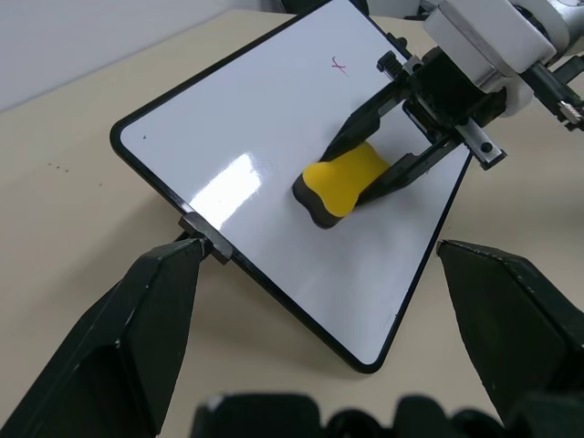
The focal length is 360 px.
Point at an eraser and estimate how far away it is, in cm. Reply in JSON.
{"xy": [341, 179], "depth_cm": 22.6}
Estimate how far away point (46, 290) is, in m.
0.270
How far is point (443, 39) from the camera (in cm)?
15.7
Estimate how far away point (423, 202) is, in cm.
27.1
